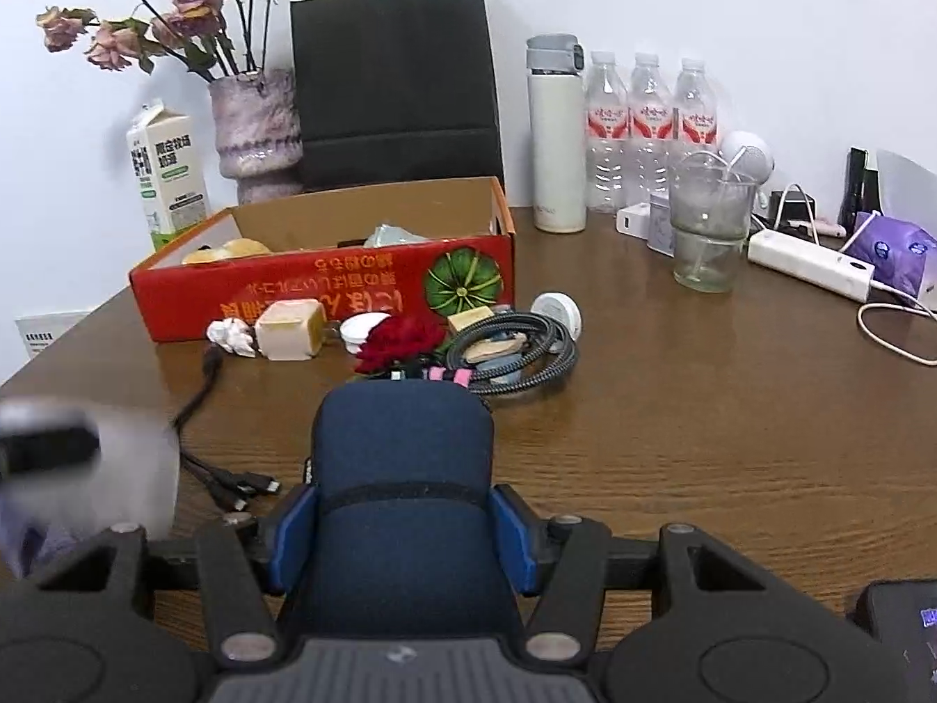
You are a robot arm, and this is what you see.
Q1. Direction in the image for moving the black multi-head lead at 235,476 to the beige cube at 290,329? Answer up or down.
A1. Up.

Q2. Moving the black multi-head lead at 235,476 so it sits at the crumpled white wad at 231,335: farther from the camera, or closer to the camera?
A2. Farther.

Q3. What should the robot do to move the beige cube at 290,329 to where the crumpled white wad at 231,335 is? Give the distances along the camera's left/right, up/down and forward/back. Report lengths in cm.
A3. Left by 5.2 cm / down by 0.2 cm / forward by 2.0 cm.

Q4. Along the camera's axes, how far is it from the open red cardboard box at 331,289 to the black multi-head lead at 235,476 in each of left/right, up/down and forward/back? Report lengths in cm.
A4. Left by 3.4 cm / down by 11.8 cm / back by 12.8 cm.

Q5. Is the 7.1 cm opening of the gripper too small for the beige cube at 290,329? Answer yes or no.
A5. No.

